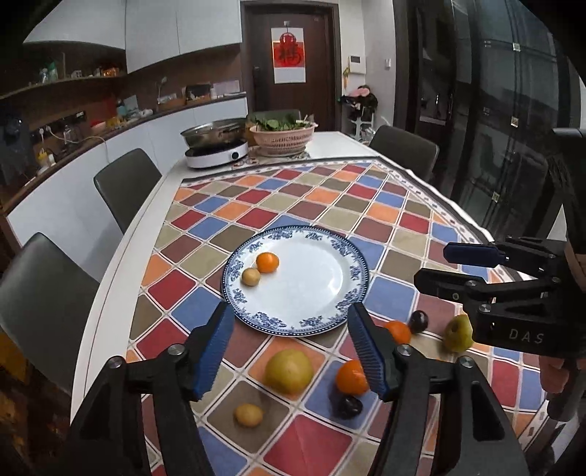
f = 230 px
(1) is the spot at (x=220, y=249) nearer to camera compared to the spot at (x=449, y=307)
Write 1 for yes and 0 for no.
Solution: 0
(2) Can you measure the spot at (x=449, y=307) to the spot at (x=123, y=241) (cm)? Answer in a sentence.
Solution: It's about 68 cm.
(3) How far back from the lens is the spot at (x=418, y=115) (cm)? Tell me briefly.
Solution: Approximately 150 cm.
